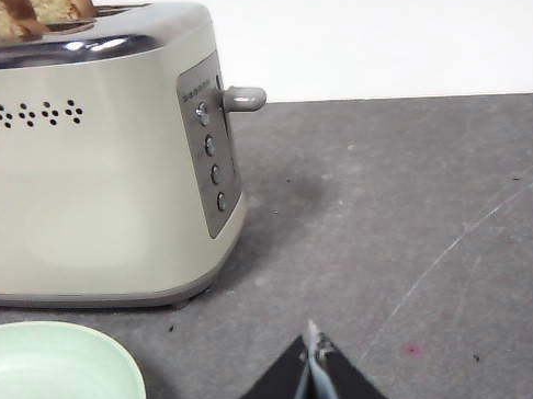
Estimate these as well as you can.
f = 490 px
how far left-right is the toaster relative to the hand
(Unit: centimetres) Use a full sentence.
In the left-right direction, the toaster is displaced from the claw by 12.4 centimetres to the left.
You're looking through the wrist camera. How would you move to aim straight at the mint-green plate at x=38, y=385? (Unit: centimetres) Use a full sentence.
The sideways and vertical offset from the gripper's axis to the mint-green plate is 16.2 centimetres to the left and 10.9 centimetres down.
If the end effector travels 8 centimetres straight along where it's pointed, does it stop short of the mint-green plate? Return a boolean.
true
depth of the toaster
(Unit: centimetres) Tell me briefly.
The scene depth at the toaster is 28.8 centimetres.
